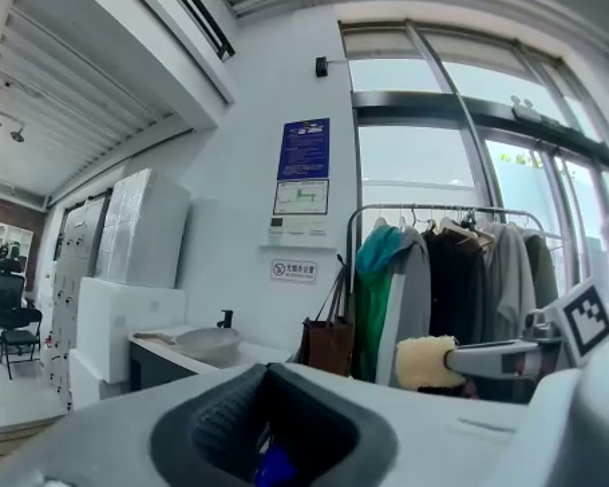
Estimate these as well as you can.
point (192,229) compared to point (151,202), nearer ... Point (151,202).
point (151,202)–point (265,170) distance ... 71.4 cm.
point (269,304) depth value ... 103.5 cm.
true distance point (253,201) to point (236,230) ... 21.3 cm.
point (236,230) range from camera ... 119.1 cm.
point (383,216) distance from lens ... 106.6 cm.
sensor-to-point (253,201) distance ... 121.8 cm.
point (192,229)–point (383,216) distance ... 120.8 cm.
